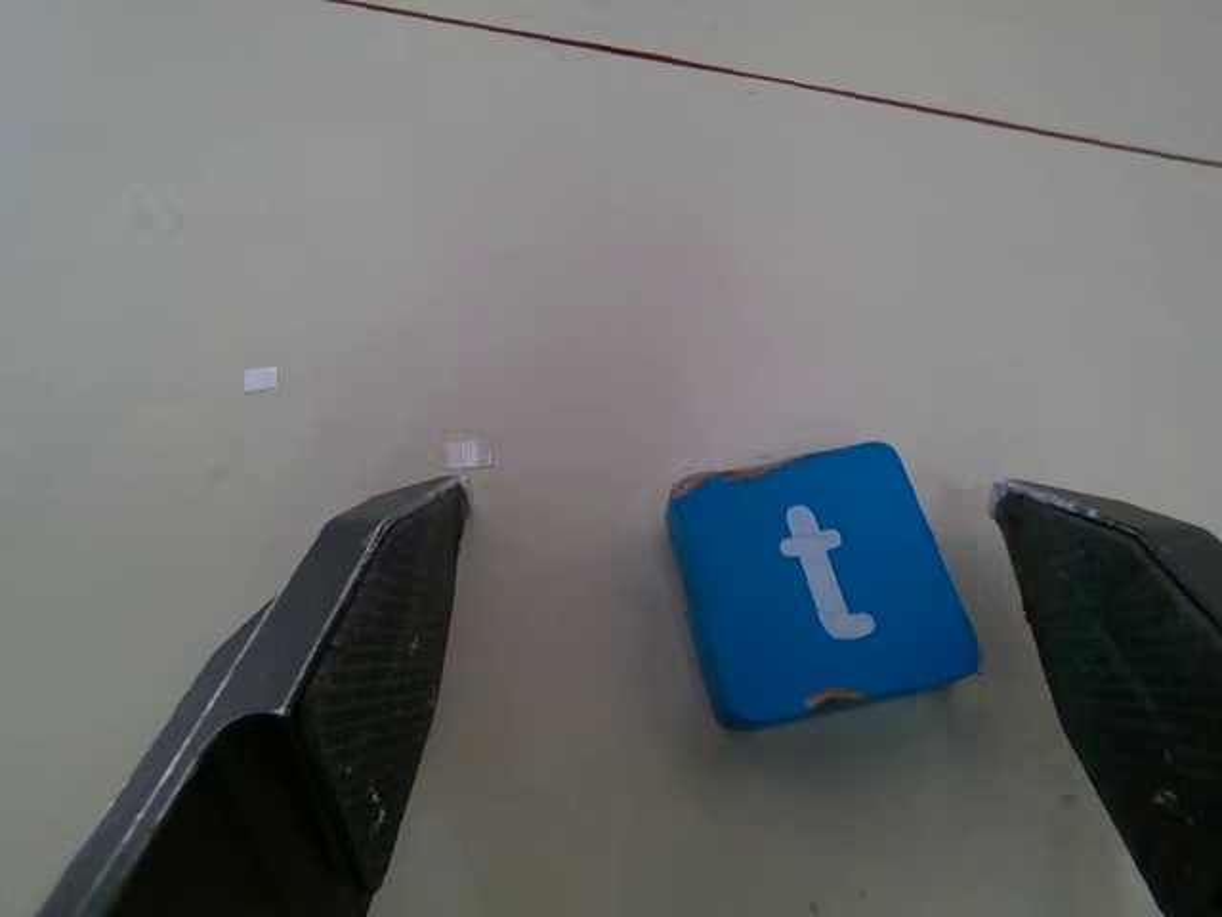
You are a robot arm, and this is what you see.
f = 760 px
Camera distance of the blue block (millimetres)? A rough figure will do. Tell me briefly.
Answer:
Roughly 91 mm from the viewpoint.
need width of the blue block
Measure in millimetres. A rough figure will do. Tell me briefly.
Answer:
Close to 33 mm.
